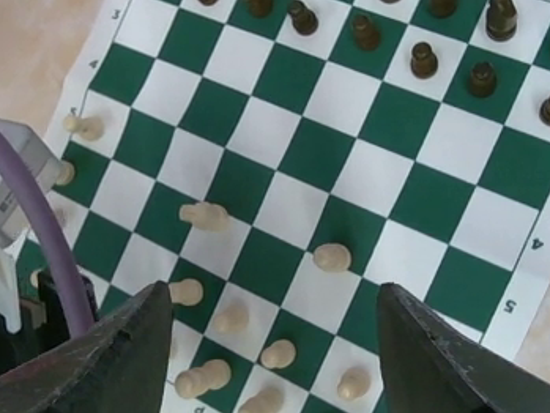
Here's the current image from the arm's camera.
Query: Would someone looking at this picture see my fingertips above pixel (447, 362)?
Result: Yes.
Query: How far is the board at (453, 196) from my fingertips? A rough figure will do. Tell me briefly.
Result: roughly 9 in
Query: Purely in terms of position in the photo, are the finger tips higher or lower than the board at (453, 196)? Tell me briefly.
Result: The finger tips are lower in the photo.
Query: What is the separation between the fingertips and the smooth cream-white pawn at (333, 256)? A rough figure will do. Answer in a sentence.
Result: The fingertips are 7 in from the smooth cream-white pawn at (333, 256).
